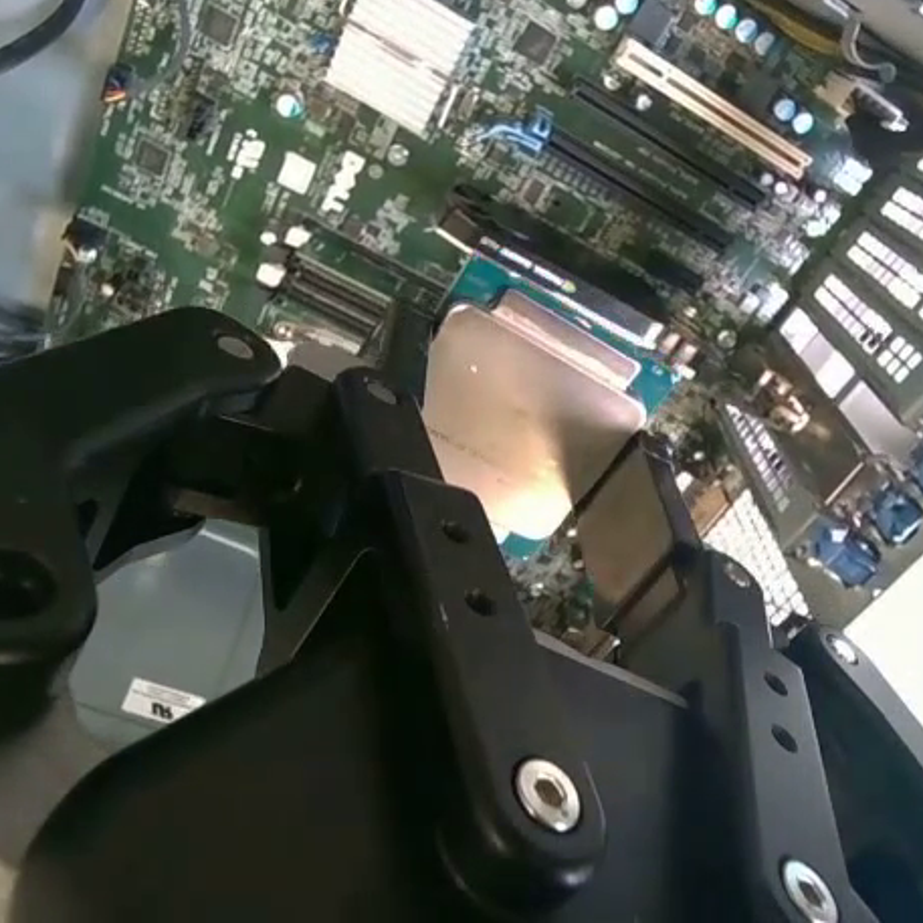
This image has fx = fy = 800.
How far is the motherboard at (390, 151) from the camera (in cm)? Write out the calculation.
Physical span ≈ 28.9 cm
Edges: (104, 97), (824, 235)
Apparent span = √((824 − 104)² + (235 − 97)²) = 733 px
Distance from the camera = focal length × physical span / apparent span = 800 × 28.9 / 733 = 31.5 cm
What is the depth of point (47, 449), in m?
0.075
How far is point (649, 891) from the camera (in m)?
0.066
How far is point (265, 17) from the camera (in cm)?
29.3
